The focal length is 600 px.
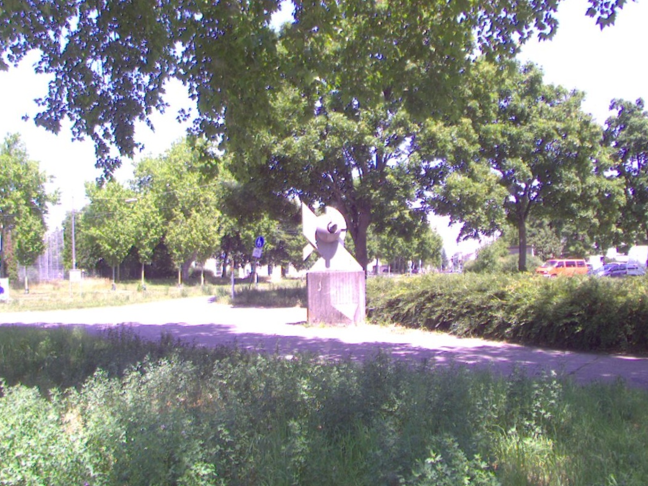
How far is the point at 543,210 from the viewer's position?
2943 centimetres

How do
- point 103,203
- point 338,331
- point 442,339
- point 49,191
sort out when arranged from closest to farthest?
point 442,339 → point 338,331 → point 49,191 → point 103,203

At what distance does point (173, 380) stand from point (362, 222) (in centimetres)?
2007

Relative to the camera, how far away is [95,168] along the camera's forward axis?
13.3 m

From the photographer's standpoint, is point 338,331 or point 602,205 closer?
point 338,331

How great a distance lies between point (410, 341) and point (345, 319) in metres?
3.26

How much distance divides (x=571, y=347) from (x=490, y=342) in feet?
5.22

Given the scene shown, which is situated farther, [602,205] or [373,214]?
[602,205]

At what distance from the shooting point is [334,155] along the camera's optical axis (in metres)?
24.0

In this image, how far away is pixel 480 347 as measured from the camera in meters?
11.5

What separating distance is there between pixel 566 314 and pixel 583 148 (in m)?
18.9

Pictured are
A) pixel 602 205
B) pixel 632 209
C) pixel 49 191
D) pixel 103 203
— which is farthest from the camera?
pixel 103 203

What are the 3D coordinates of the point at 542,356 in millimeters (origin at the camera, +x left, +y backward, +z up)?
(-3636, -10177, -1837)

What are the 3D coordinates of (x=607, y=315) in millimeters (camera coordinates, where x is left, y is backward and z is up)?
(-4832, -10517, -1207)

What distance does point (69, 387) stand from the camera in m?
6.82

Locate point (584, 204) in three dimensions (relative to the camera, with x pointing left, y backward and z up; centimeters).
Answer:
(-1279, -3071, 179)

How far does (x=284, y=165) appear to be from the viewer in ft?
85.8

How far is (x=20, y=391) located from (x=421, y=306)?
1010 centimetres

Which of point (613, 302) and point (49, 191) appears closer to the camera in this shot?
point (613, 302)

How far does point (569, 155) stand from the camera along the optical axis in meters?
28.2

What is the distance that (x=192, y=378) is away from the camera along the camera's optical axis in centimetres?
613

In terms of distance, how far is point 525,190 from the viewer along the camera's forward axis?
30.1 m

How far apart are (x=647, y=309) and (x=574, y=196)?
2087 centimetres
